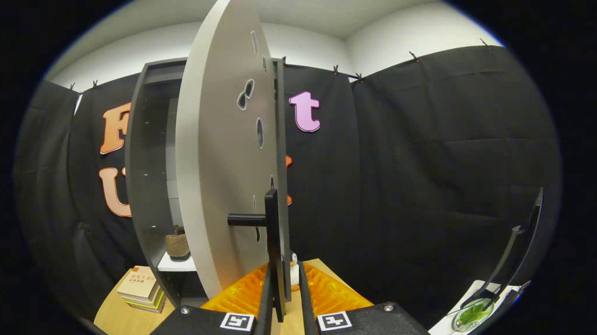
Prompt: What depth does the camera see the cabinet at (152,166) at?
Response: ~445 millimetres

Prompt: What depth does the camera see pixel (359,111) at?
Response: ~1088 millimetres

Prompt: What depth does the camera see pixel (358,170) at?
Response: ~1057 millimetres

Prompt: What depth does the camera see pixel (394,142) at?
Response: ~900 millimetres

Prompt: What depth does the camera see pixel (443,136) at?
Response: ~646 millimetres

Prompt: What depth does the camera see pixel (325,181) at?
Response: ~995 millimetres

